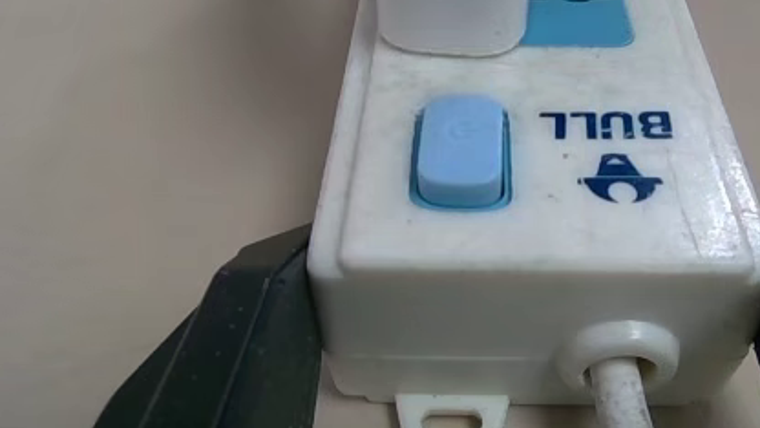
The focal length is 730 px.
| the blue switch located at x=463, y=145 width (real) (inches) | 0.5 |
